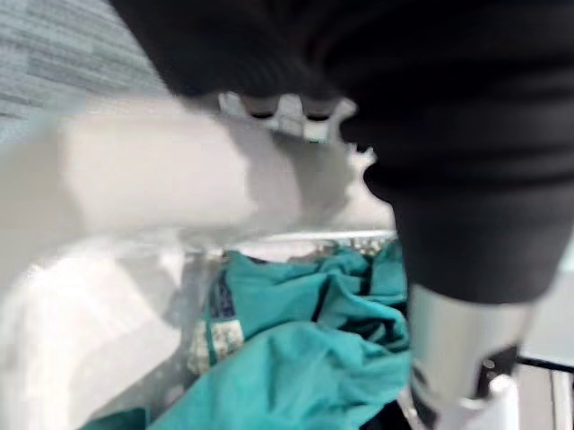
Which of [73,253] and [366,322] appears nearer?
[73,253]

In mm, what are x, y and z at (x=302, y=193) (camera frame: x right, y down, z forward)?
(3, -10, 91)

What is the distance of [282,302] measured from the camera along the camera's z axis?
0.586 ft

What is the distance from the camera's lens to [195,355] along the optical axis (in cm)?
16.8

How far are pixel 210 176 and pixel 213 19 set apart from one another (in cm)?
3.7

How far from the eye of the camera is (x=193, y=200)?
0.269 feet

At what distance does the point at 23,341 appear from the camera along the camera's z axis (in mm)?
139

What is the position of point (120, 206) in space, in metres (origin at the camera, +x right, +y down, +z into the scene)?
(-0.051, -0.005, 0.079)

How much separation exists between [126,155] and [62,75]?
1.954 feet

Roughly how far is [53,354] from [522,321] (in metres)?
0.203

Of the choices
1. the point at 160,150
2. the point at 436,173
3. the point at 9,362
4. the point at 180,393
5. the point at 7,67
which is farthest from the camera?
the point at 7,67

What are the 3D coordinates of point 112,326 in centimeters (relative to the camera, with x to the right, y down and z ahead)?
(-10.5, 6.0, 15.7)

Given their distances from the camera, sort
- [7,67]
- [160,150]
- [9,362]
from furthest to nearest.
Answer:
[7,67]
[9,362]
[160,150]

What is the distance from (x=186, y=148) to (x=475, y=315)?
79 mm

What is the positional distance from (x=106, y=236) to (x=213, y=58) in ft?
0.197

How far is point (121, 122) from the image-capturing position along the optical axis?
0.216 feet

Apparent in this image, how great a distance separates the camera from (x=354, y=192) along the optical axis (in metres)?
0.096

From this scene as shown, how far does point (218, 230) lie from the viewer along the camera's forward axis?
8.9 centimetres

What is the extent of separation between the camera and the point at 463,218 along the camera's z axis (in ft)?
0.161

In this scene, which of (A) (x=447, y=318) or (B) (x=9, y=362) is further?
(B) (x=9, y=362)

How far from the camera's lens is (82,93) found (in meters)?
0.493

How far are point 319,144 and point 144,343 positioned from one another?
0.158 metres

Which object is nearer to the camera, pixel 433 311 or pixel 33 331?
pixel 433 311
